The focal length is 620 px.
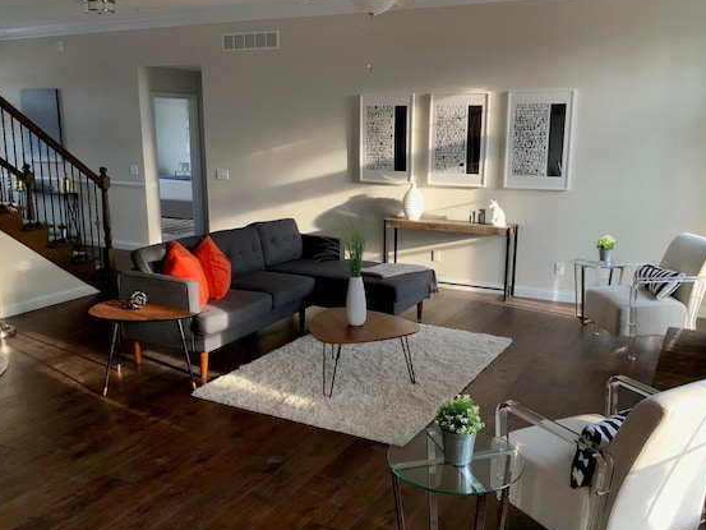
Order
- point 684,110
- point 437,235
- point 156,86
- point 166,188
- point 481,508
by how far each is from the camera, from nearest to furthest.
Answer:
point 481,508 < point 684,110 < point 437,235 < point 156,86 < point 166,188

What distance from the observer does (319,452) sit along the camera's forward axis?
3.30 meters

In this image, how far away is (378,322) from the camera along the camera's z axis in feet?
13.9

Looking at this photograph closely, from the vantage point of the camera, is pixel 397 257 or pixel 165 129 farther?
pixel 165 129

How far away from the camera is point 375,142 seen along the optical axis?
6.84 meters

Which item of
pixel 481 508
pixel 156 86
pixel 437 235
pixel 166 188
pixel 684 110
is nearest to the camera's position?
pixel 481 508

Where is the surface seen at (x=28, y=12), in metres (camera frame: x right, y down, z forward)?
(-3.95, -3.08, 7.76)

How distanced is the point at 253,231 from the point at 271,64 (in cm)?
270

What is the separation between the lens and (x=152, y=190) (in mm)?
8623

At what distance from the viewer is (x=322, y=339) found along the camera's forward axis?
3.93 metres

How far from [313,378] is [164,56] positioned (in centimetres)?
556

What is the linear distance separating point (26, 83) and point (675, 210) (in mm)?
8720

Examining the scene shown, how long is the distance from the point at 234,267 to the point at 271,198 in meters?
2.56

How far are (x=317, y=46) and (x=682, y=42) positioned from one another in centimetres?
370

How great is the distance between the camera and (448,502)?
9.44ft

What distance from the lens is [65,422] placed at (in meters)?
3.68

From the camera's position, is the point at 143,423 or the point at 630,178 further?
the point at 630,178

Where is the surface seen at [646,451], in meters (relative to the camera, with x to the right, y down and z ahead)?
(0.93, 0.59, 1.95)

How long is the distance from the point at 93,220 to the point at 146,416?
5989mm

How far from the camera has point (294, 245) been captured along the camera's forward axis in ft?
19.7

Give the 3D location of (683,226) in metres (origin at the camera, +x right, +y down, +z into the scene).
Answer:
(3.03, -0.35, 5.61)

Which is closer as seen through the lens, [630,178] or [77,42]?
[630,178]

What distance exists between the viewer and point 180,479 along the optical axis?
3.07m
